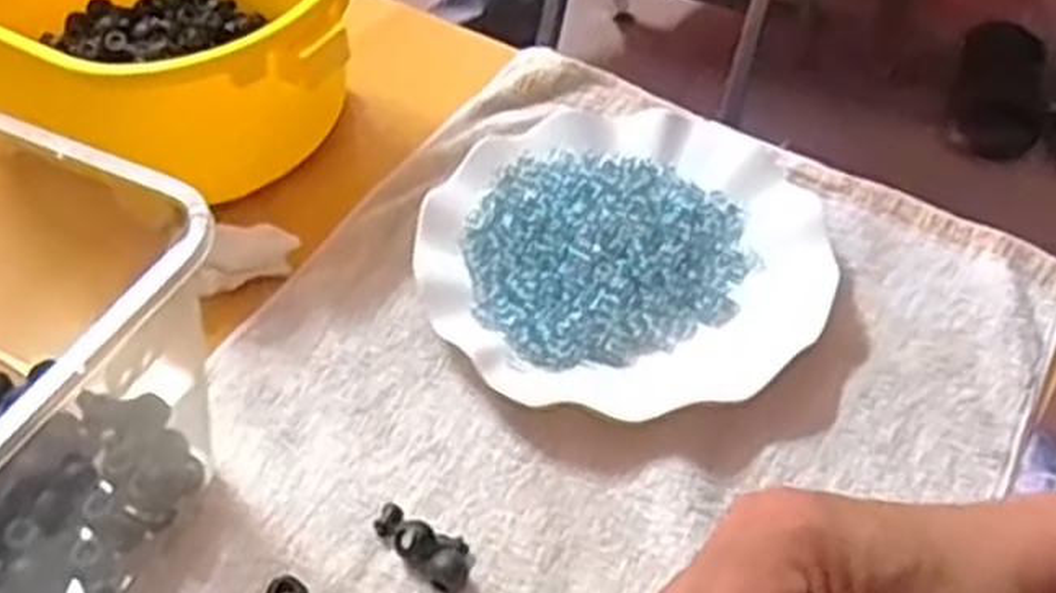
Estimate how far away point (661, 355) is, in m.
0.511
